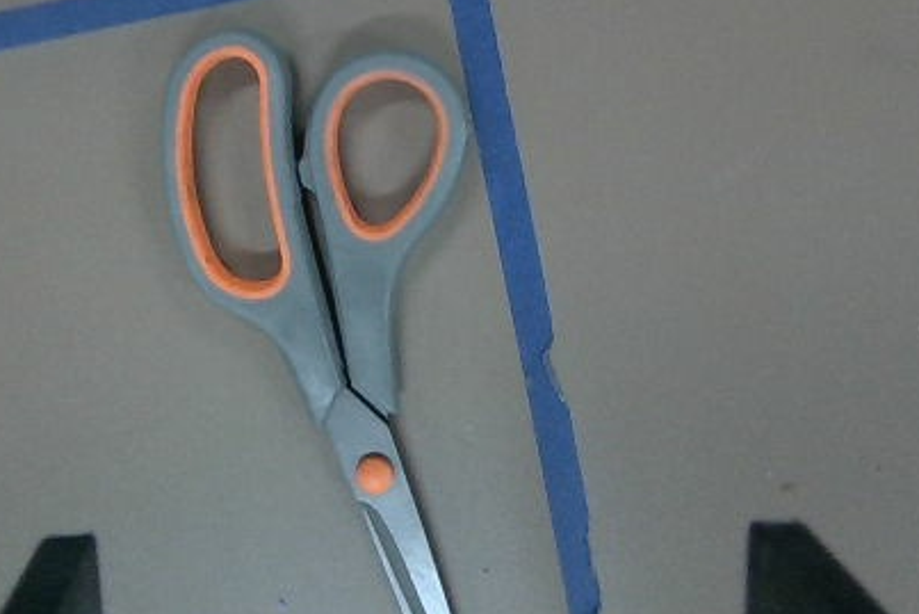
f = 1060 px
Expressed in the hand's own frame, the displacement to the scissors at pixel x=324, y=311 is two centimetres left, one centimetre up and eleven centimetres forward.
